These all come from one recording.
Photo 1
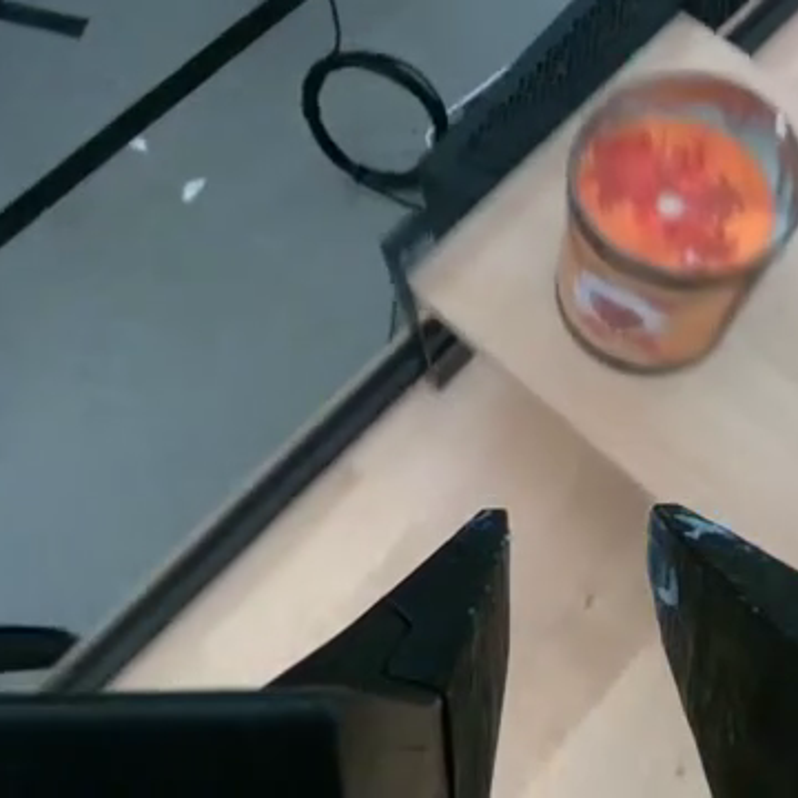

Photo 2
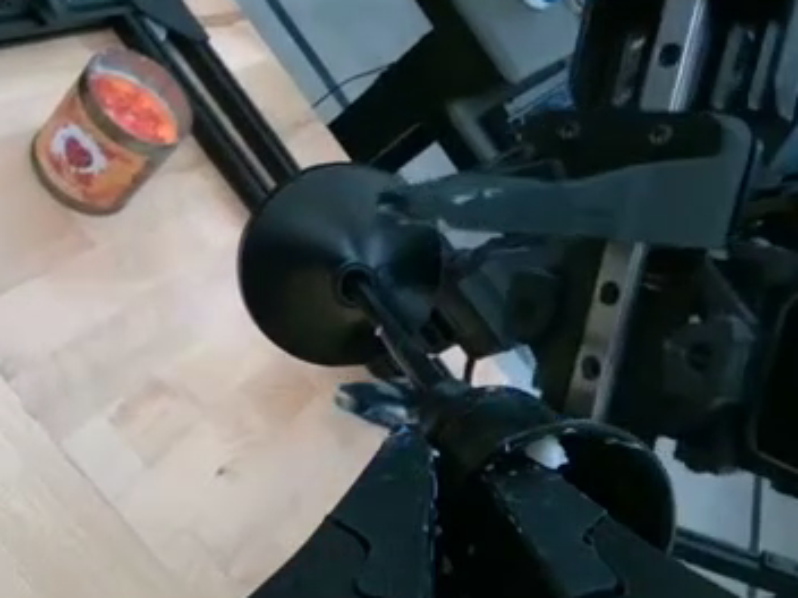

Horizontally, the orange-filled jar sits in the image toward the left.
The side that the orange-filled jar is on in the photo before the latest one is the right.
